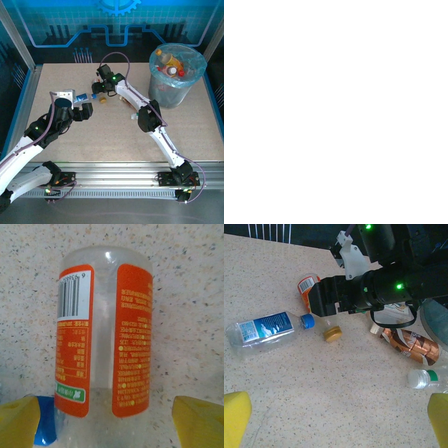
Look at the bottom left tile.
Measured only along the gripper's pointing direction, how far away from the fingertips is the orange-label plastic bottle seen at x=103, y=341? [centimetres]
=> 0.9
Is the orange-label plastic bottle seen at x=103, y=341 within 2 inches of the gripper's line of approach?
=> Yes
